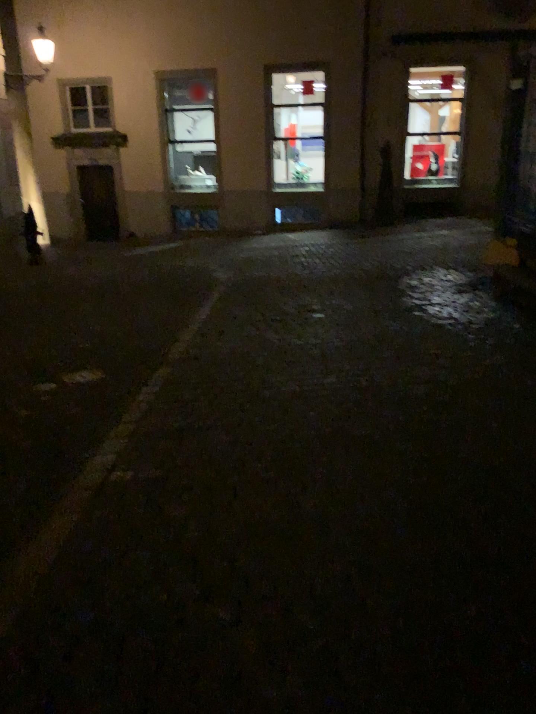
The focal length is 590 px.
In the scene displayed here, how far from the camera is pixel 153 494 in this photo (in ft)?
9.63

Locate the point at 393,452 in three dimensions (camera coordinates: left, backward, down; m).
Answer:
(-0.68, -3.18, 0.55)

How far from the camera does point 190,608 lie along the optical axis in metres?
2.07

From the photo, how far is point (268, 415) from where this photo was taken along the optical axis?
383 centimetres

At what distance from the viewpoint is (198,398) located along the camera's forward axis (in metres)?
4.24

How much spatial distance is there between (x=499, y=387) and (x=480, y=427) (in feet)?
2.26

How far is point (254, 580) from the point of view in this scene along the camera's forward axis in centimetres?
222

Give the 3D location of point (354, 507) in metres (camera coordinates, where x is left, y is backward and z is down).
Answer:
(-0.39, -2.66, 0.71)

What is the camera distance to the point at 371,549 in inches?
92.8

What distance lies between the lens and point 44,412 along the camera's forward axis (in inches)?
160

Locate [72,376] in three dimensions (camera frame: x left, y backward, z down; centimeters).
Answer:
(156, -478, 22)

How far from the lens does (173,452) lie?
3.41 meters

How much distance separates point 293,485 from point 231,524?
43 centimetres

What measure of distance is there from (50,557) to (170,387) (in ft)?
7.01

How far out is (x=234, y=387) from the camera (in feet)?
14.4
